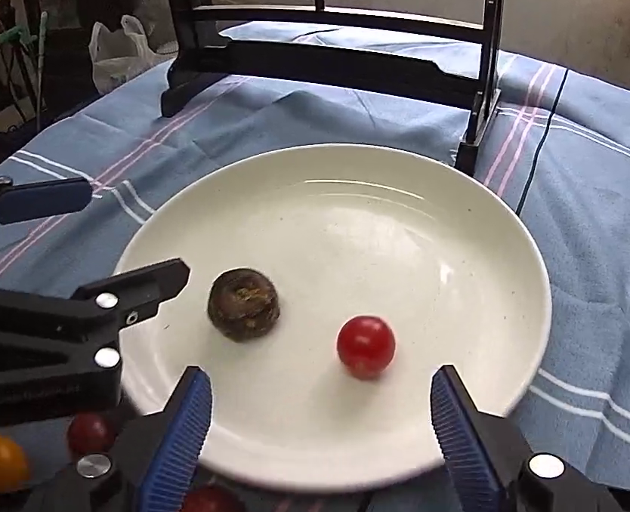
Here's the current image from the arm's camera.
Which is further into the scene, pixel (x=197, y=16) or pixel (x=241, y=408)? The farther one is pixel (x=197, y=16).
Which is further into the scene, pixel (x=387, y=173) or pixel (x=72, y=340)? The farther one is pixel (x=387, y=173).
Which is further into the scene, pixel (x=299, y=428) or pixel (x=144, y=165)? The farther one is pixel (x=144, y=165).
